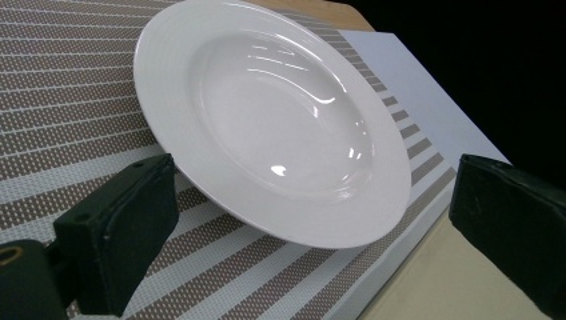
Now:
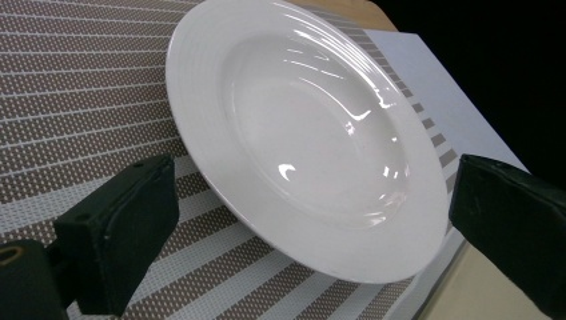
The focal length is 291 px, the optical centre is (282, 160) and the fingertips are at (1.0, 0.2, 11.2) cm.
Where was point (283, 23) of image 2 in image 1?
[248, 23]
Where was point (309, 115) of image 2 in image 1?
[275, 104]
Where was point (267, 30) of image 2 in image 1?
[232, 29]
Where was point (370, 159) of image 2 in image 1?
[336, 142]
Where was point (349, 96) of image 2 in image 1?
[314, 86]
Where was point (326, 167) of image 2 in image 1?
[292, 149]
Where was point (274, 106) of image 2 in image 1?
[240, 97]
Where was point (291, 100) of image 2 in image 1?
[257, 91]
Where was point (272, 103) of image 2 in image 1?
[239, 94]
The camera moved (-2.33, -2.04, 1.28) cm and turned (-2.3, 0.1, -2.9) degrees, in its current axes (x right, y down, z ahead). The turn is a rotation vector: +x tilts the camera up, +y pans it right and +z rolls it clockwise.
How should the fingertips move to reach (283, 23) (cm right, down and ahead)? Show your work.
Match in image 1: (248, 23)
Lens distortion: small
Without the rotation = (248, 23) rotated by (2.3, -0.1, 2.9) degrees = (254, 7)
Shift in x = 254 − 283 = -29 px
Pixels from centre = 254 − 282 = -28 px
Depth = (focal length × move right − pixels from centre × move ahead) / shift = (291 × (-2.33) − (-28) × 1.28) / (-29) = (-678.03 − (-35.84)) / (-29) = -642.19 / (-29) = 22.1 cm
Right of the camera = (x − centre x) × depth / focal length = (283 − 282) × 22.1 / 291 = 0.1 cm
Down from the camera = (y − centre y) × depth / focal length = (23 − 160) × 22.1 / 291 = -10.4 cm
Offset = (right, down, depth) − fingertips = (0.1, -10.4, 22.1) − (1.0, 0.2, 11.2) = (-0.9, -10.6, 10.9) cm
Between the fingers? no
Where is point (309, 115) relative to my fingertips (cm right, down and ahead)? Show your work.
Match in image 1: (275, 104)
Lens distortion: small
Without the rotation = (275, 104) rotated by (2.3, -0.1, 2.9) degrees = (278, 91)
Shift in x = 278 − 309 = -31 px
Pixels from centre = 278 − 282 = -4 px
Depth = (focal length × move right − pixels from centre × move ahead) / shift = (291 × (-2.33) − (-4) × 1.28) / (-31) = (-678.03 − (-5.12)) / (-31) = -672.91 / (-31) = 21.7 cm
Right of the camera = (x − centre x) × depth / focal length = (309 − 282) × 21.7 / 291 = 2.0 cm
Down from the camera = (y − centre y) × depth / focal length = (115 − 160) × 21.7 / 291 = -3.4 cm
Offset = (right, down, depth) − fingertips = (2.0, -3.4, 21.7) − (1.0, 0.2, 11.2) = (1.0, -3.6, 10.5) cm
Between the fingers? no
